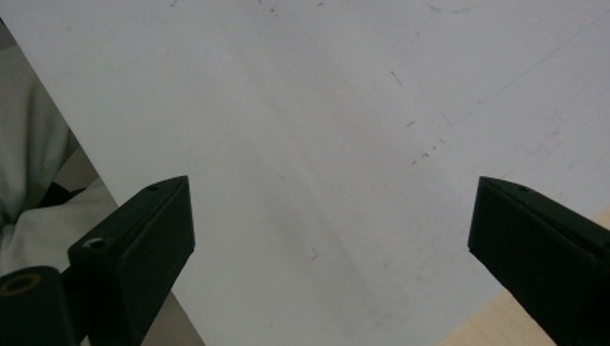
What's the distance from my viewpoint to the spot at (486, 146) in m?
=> Roughly 0.26 metres.
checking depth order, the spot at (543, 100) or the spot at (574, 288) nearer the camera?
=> It's the spot at (574, 288).
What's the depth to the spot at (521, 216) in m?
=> About 0.08 metres from the camera.
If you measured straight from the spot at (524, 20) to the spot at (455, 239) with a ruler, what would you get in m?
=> Close to 0.20 metres.
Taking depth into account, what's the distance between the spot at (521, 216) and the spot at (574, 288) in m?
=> Approximately 0.02 metres.
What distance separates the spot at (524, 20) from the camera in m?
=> Maybe 0.28 metres.
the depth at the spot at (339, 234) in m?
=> 0.25 metres, roughly.
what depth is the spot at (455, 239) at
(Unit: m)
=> 0.25 metres.
